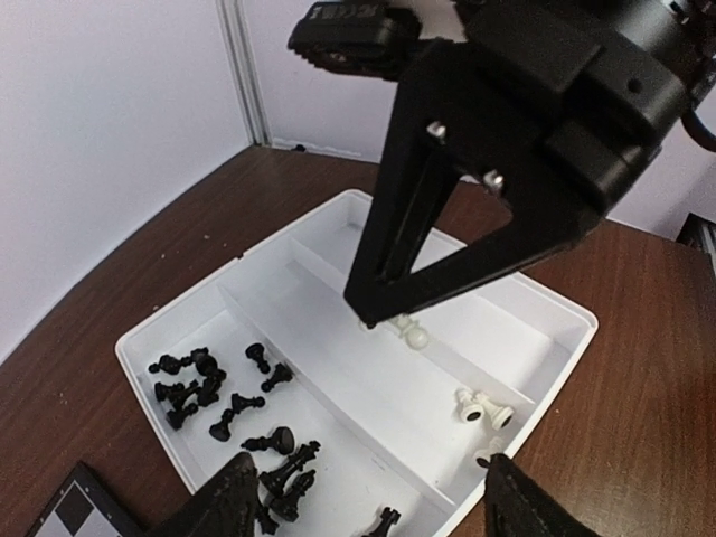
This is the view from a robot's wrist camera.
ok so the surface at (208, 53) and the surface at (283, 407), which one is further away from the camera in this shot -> surface at (208, 53)
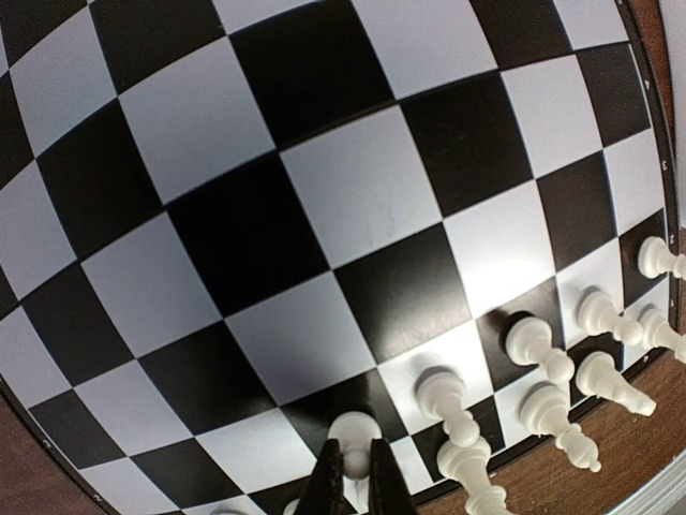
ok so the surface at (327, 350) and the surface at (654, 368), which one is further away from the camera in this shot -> surface at (654, 368)
